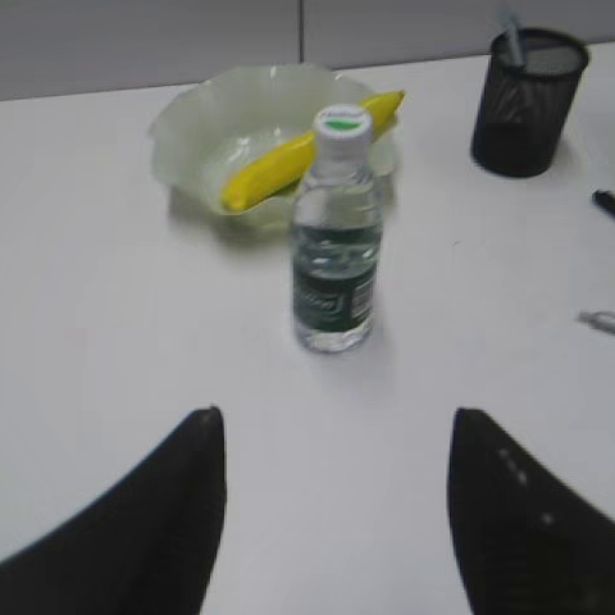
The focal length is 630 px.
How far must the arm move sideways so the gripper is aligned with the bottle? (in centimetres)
0.5 centimeters to the right.
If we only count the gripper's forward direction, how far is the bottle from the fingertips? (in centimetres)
Approximately 24.7 centimeters.
